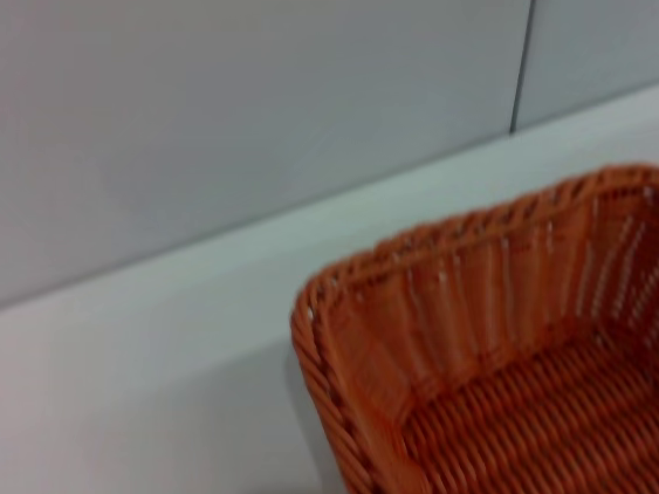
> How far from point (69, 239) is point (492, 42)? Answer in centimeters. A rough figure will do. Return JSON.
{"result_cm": 29}
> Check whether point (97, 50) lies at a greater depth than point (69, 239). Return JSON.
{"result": false}
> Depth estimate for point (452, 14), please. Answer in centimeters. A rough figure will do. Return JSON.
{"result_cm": 42}
